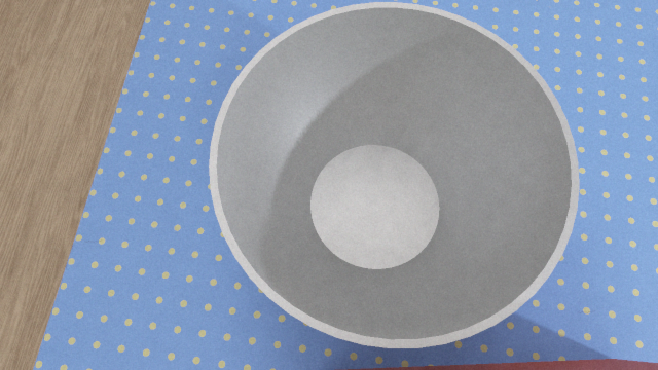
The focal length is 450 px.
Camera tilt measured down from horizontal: 72°
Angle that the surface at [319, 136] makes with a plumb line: 33°
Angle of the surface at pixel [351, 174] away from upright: 90°
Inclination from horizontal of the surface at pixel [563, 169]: 84°
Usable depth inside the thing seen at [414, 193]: 8.8 cm
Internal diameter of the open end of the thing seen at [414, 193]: 16.3 cm
